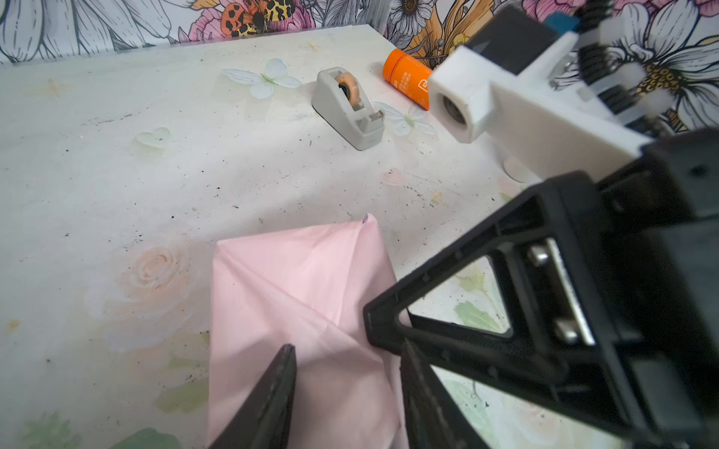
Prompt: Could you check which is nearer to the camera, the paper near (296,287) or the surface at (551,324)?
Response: Should be the surface at (551,324).

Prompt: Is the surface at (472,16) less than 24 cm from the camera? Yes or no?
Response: no

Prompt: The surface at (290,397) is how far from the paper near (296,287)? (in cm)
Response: Approximately 3.8 cm.

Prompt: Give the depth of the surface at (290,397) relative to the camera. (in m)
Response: Approximately 0.086 m.

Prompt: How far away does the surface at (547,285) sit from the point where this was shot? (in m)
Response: About 0.083 m from the camera.

